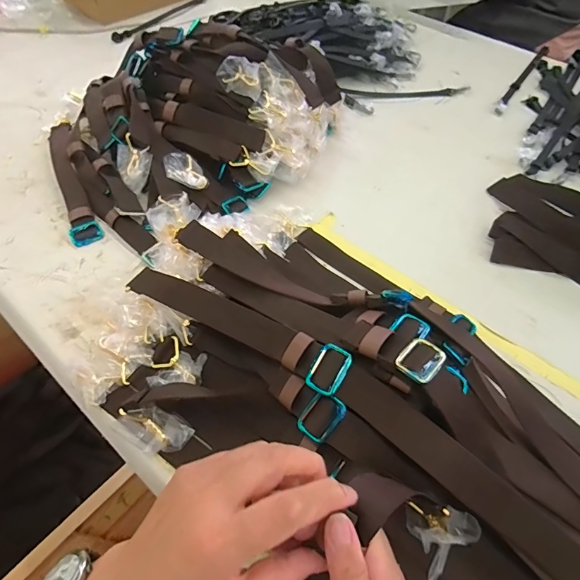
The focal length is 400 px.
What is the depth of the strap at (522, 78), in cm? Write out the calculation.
Edges: (546, 46), (495, 113)
Actual size ~ 19.6 cm
Size in the image = sqrt((546 - 495)**2 + (113 - 46)**2) = 84 px
Distance = focal length * actual size / size in the image = 400 * 19.6 / 84 = 93.3 cm
